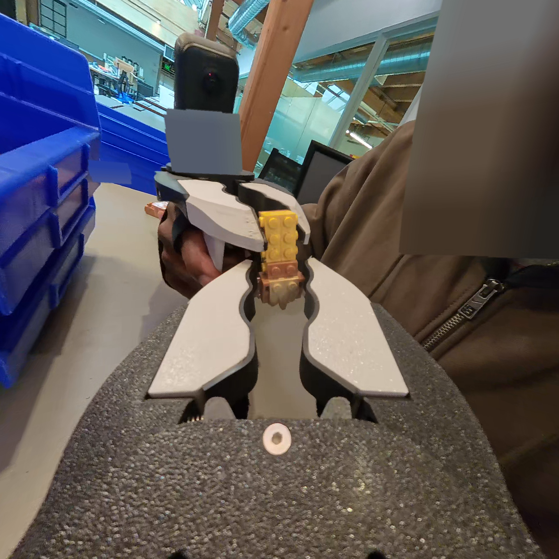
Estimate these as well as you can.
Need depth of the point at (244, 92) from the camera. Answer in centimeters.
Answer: 145.1 centimeters
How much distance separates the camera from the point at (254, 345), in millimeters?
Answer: 77 millimeters
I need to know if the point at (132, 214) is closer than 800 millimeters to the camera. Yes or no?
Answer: yes
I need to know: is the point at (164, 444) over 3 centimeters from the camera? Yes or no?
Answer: yes
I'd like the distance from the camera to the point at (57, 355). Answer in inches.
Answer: 6.6 inches
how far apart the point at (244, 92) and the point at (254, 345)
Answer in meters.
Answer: 1.822 meters
